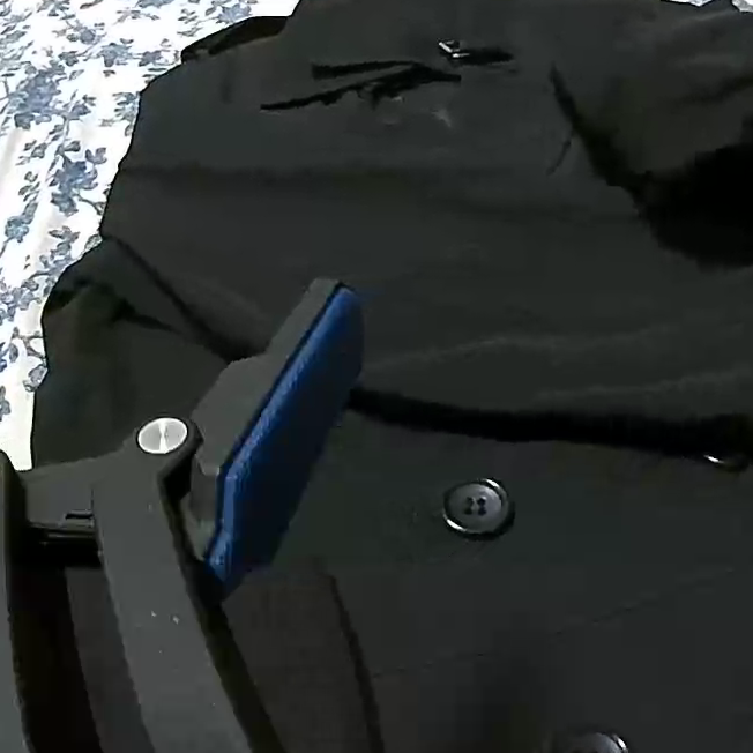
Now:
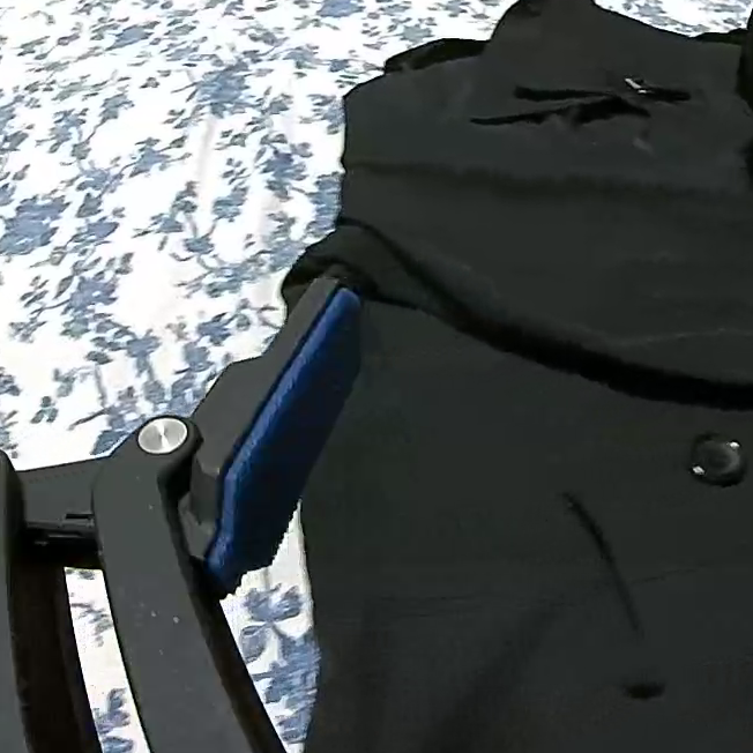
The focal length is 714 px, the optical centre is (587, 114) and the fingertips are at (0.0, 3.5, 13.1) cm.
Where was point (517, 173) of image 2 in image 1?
[288, 165]
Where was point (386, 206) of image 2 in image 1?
[143, 215]
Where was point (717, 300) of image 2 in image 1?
[500, 302]
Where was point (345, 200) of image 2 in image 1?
[108, 212]
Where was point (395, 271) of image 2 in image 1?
[147, 288]
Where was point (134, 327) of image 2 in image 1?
out of view
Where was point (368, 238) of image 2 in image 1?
[121, 253]
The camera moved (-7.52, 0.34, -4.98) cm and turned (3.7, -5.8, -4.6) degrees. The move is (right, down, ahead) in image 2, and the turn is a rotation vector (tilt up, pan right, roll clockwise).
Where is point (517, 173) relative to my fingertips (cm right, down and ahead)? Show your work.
Same point in image 1: (288, 165)
Lens distortion: too large to triangulate
Depth by eye ≈ 38.4 cm
Right of the camera = (x - centre x) · depth / focal length = (517 - 587) · 38.4 / 714 = -3.8 cm
Down from the camera = (y - centre y) · depth / focal length = (173 - 114) · 38.4 / 714 = 3.2 cm
Offset = (right, down, depth) - fingertips = (-3.8, 3.2, 38.4) - (0.0, 3.5, 13.1) = (-3.8, -0.3, 25.3) cm
If I closed now, would that point be between the fingertips? no
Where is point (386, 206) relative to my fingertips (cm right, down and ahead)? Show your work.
Same point in image 1: (143, 215)
Lens distortion: too large to triangulate
Depth by eye ≈ 33.9 cm
Right of the camera ≈ -9.9 cm
Down from the camera ≈ 4.5 cm
Offset = (right, down, depth) - fingertips = (-9.9, 4.5, 33.9) - (0.0, 3.5, 13.1) = (-9.9, 1.0, 20.8) cm
If I closed now, would that point be between the fingertips? no
